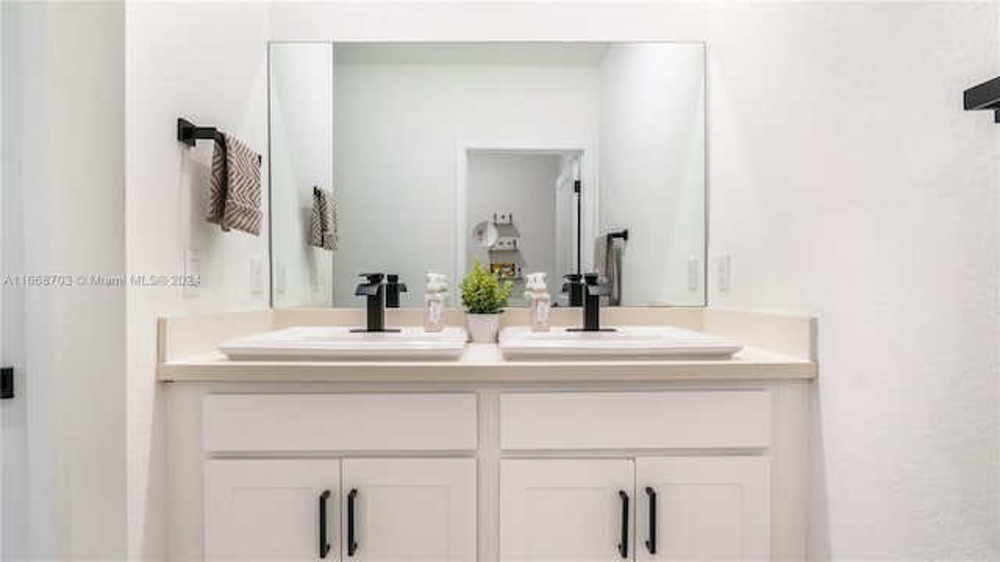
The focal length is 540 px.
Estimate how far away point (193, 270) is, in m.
1.271
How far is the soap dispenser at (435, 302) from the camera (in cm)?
160.7
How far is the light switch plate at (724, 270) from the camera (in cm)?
162.2
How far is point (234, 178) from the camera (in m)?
1.296
